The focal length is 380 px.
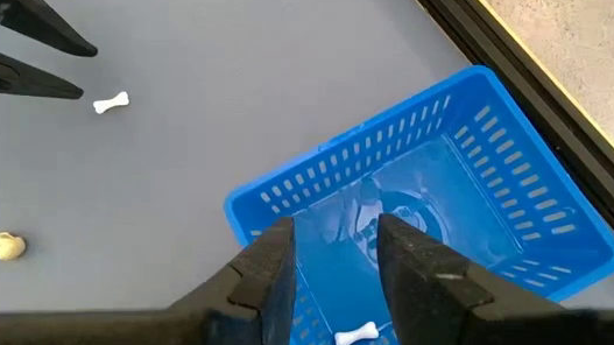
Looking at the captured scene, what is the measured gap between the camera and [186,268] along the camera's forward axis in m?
0.24

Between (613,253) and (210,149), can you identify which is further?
(210,149)

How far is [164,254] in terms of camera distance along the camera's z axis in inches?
9.42

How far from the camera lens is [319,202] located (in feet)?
0.77

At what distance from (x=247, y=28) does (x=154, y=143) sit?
10.6 cm

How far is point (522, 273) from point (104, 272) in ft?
0.81

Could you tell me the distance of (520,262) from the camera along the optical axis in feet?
0.70

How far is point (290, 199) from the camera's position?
0.22 metres

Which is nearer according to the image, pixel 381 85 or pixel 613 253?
pixel 613 253

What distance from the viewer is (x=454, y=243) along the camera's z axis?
22.4 centimetres

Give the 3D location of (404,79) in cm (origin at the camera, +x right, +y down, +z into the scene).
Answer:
(6.5, -6.1, 25.3)

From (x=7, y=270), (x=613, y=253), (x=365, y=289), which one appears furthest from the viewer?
(x=7, y=270)

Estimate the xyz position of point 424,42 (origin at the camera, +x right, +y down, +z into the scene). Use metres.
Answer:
(0.079, -0.088, 0.258)

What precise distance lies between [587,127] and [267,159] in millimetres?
192

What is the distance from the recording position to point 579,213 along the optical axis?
17.5 centimetres

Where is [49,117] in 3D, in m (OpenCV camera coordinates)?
(-0.188, -0.040, 0.270)

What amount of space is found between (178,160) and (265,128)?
0.203 feet

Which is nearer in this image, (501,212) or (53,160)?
(501,212)

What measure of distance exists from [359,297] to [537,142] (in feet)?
0.41

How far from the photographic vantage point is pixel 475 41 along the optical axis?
244mm

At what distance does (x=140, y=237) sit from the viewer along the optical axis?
0.798 ft

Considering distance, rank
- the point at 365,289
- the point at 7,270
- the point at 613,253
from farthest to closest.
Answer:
the point at 7,270 → the point at 365,289 → the point at 613,253

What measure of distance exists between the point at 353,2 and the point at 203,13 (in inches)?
4.36
